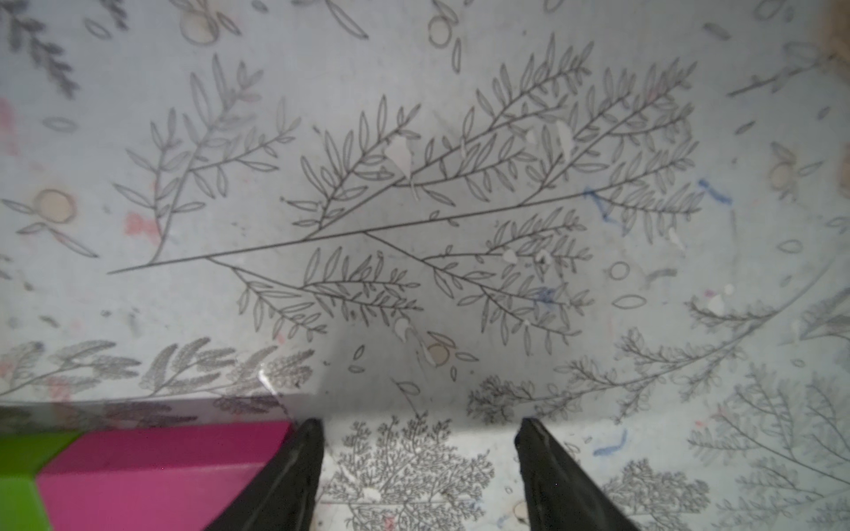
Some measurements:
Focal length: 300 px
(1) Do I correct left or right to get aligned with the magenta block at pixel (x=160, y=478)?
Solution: Left
